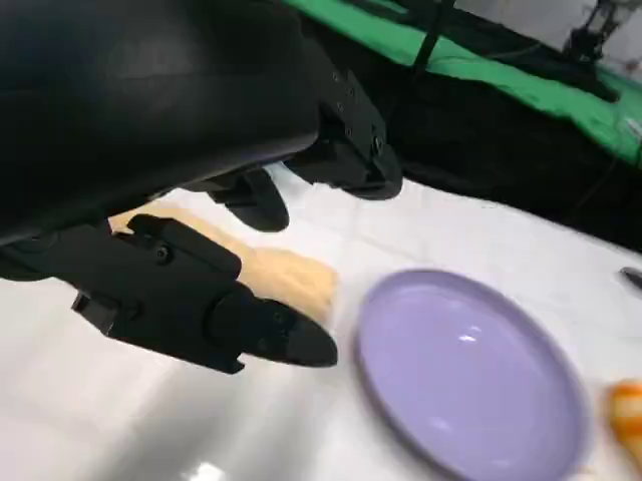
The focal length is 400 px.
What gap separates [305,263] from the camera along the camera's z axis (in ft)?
1.13

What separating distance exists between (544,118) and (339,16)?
0.45 metres

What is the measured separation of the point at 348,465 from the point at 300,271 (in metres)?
0.15

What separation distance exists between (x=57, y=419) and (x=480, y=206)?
551 mm

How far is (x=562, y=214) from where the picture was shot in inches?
33.17

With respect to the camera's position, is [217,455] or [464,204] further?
[464,204]

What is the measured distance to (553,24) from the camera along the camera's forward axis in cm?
126.5

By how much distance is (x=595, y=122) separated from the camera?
2.500 feet

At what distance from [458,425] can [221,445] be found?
174 mm

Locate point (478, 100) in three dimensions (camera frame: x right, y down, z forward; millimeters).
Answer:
(304, -284, 784)

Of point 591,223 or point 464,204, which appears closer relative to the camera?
point 464,204

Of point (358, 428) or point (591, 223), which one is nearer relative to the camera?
point (358, 428)

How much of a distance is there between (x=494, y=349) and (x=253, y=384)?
0.727 ft

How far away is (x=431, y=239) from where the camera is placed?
1.581 ft

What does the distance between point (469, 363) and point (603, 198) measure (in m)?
0.67

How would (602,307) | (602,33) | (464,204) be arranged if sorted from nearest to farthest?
(602,307)
(464,204)
(602,33)

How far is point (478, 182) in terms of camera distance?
865 mm

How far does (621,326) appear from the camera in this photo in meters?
0.46

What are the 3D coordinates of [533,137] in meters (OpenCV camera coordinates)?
(0.413, -0.210, 0.784)

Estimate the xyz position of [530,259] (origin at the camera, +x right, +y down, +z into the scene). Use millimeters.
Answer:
(266, 22, 514)

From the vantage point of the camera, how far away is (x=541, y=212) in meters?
0.85

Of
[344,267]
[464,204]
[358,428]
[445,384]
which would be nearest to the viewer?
[358,428]

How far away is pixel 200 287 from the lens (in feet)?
0.32
